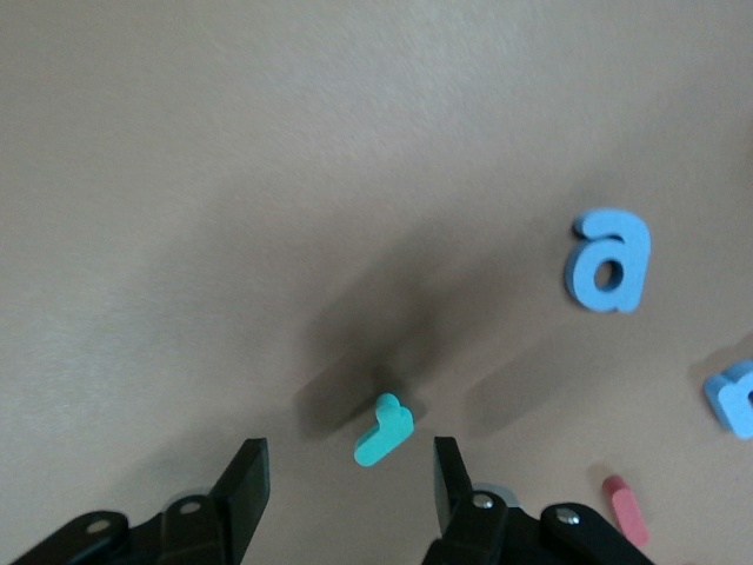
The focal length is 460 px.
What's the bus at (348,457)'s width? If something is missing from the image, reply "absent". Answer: absent
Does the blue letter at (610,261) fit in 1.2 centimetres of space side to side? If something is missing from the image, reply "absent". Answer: No.
